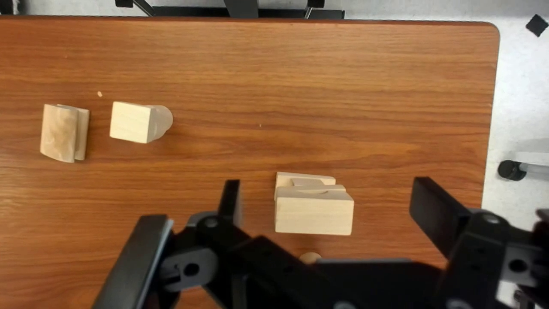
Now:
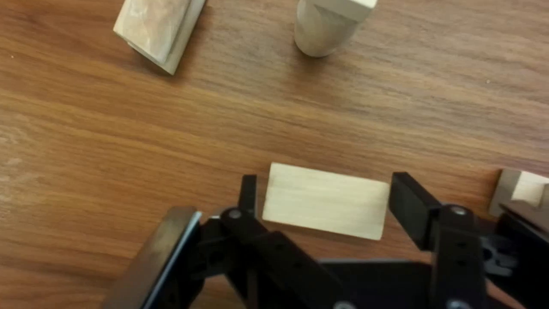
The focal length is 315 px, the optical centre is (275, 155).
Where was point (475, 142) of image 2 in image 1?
[261, 160]
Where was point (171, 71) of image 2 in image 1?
[81, 158]
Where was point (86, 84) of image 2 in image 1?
[37, 174]
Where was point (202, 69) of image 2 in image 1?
[99, 152]
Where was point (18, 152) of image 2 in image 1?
[13, 219]
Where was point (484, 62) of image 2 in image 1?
[256, 115]
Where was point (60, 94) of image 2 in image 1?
[25, 183]
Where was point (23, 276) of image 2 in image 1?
[39, 281]
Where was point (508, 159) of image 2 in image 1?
[280, 166]
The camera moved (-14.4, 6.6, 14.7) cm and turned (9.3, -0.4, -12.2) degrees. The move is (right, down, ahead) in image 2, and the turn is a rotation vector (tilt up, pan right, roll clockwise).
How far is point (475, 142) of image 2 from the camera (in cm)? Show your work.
In image 1: (261, 160)
Lens distortion: small
With the camera's turn undone = (261, 160) rotated by (-9.3, 0.4, 12.2) degrees = (257, 208)
Shift in x = 257 − 475 = -218 px
Pixels from centre = 257 − 275 = -18 px
Depth = (focal length × move right − pixels from centre × move ahead) ÷ shift = (315 × (-14.4) − (-18) × 14.7) ÷ (-218) = (-4536 − (-264.6)) ÷ (-218) = -4271.4 ÷ (-218) = 19.6 cm
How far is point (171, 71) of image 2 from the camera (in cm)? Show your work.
In image 1: (81, 158)
Lens distortion: small
With the camera's turn undone = (81, 158) rotated by (-9.3, 0.4, 12.2) degrees = (82, 168)
Shift in y = 168 − 71 = 97 px
Pixels from centre = 168 − 155 = 13 px
Depth = (focal length × move down − pixels from centre × move ahead) ÷ shift = (315 × 6.6 − 13 × 14.7) ÷ 97 = (2079 − 191.1) ÷ 97 = 1887.9 ÷ 97 = 19.5 cm
